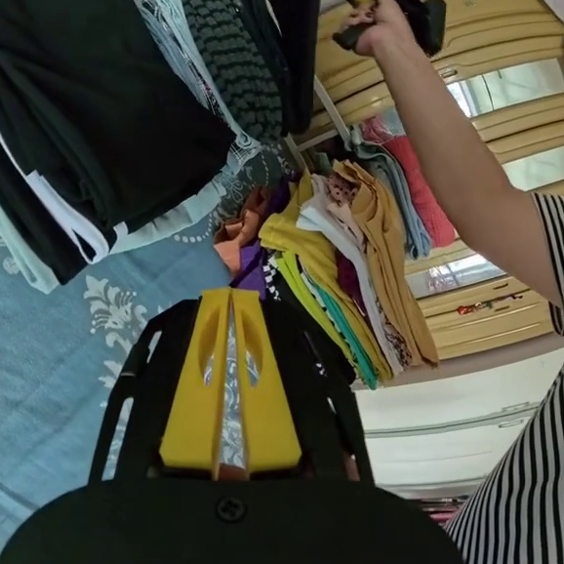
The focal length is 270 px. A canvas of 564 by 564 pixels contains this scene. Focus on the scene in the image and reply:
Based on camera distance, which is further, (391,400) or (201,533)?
(391,400)

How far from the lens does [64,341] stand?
0.244m

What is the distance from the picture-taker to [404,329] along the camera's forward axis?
55.4cm

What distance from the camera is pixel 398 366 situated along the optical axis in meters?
0.606

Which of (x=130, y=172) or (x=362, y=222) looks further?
(x=362, y=222)

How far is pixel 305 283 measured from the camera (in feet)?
1.777

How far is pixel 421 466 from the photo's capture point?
244.2 centimetres

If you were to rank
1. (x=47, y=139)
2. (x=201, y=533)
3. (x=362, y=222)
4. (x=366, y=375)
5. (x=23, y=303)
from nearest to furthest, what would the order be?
(x=201, y=533) → (x=47, y=139) → (x=23, y=303) → (x=362, y=222) → (x=366, y=375)

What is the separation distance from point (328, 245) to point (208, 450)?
49.0 centimetres

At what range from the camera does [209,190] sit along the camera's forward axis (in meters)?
0.477

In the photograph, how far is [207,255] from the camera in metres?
0.506

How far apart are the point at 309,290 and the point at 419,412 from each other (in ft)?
7.149

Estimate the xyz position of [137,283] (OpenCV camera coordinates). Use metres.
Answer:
(-0.206, 0.000, 0.356)

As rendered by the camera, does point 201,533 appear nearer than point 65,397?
Yes

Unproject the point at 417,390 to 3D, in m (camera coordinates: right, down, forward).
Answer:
(1.094, 0.822, 1.949)

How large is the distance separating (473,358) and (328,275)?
6.016 ft

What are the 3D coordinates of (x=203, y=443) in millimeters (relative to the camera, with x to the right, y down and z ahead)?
(-19, 41, 60)

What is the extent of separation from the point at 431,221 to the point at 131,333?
3.171ft

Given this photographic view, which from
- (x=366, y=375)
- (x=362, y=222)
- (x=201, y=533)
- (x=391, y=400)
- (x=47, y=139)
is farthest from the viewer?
(x=391, y=400)

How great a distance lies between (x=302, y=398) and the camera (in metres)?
0.076

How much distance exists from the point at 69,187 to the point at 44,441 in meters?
0.268

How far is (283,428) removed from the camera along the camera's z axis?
0.221 feet

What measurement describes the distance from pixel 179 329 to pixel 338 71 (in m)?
1.469
